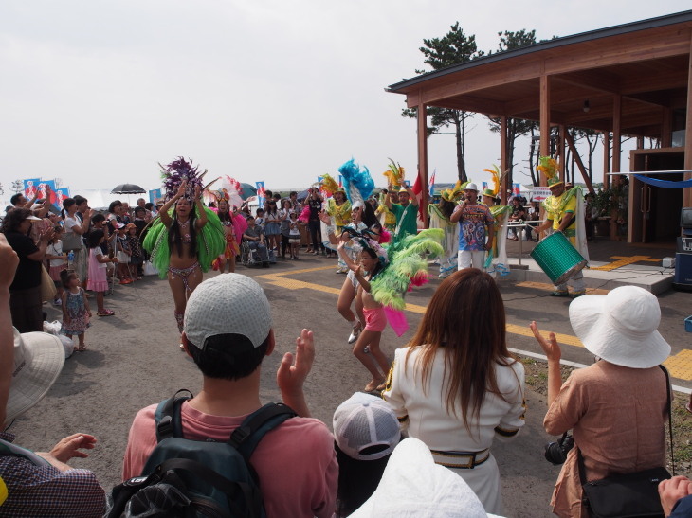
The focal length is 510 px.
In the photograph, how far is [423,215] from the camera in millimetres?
13547

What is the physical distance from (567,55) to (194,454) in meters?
12.1

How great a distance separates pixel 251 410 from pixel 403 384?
760mm

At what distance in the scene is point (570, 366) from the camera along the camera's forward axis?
5148mm

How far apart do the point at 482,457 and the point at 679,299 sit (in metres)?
7.47

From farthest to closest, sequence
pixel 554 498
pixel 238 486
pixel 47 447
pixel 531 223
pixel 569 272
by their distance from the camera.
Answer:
pixel 531 223 → pixel 569 272 → pixel 47 447 → pixel 554 498 → pixel 238 486

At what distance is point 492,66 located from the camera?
477 inches

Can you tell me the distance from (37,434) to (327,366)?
267 centimetres

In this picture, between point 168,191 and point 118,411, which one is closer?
point 118,411

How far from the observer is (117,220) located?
37.0 ft

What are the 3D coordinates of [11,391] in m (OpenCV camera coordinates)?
(-1.14, 0.45, 1.72)

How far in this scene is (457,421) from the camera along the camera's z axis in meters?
1.97

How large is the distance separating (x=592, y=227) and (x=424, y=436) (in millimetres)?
14776

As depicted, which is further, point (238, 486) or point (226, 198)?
point (226, 198)

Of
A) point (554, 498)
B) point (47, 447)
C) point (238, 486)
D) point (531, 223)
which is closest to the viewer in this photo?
point (238, 486)

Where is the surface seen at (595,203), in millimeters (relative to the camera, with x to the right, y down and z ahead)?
(7300, -1635, 14773)

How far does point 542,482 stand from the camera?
3299 millimetres

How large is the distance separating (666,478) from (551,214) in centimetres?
704

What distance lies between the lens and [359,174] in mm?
7316

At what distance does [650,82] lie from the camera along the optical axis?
44.3 ft

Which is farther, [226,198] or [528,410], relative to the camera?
[226,198]

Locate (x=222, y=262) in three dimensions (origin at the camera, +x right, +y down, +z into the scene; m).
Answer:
(-2.32, 0.07, 9.50)

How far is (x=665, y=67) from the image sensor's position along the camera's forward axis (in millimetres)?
12477
